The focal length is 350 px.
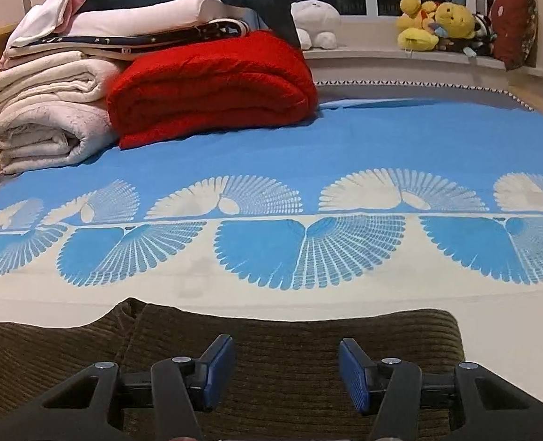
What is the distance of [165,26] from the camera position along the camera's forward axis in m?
0.880

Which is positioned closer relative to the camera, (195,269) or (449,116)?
(195,269)

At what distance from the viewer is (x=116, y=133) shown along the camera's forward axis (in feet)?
3.402

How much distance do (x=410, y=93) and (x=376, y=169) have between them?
0.661m

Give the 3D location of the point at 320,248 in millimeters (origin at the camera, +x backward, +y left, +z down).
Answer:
(-467, -65, 37)

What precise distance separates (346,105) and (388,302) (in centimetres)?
80.6

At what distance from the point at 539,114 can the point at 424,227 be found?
0.882m

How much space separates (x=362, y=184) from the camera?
60.1 centimetres

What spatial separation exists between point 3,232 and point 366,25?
182.5cm

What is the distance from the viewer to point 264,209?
573mm

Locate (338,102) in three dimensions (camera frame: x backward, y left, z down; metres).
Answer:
(-1.039, -0.201, -0.370)

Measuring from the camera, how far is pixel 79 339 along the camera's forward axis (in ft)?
1.101

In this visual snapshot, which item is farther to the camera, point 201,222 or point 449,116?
point 449,116

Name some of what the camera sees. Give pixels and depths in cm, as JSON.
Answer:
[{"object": "pants", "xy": [290, 337], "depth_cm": 30.3}, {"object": "red blanket", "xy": [215, 84], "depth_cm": 85.5}, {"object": "windowsill", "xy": [384, 55], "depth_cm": 122.4}, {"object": "bedspread", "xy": [384, 145], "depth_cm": 74.3}]

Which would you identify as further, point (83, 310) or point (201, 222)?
point (201, 222)

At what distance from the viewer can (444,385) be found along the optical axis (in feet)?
0.249

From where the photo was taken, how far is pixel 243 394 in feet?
0.884

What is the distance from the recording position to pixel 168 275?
0.464 meters
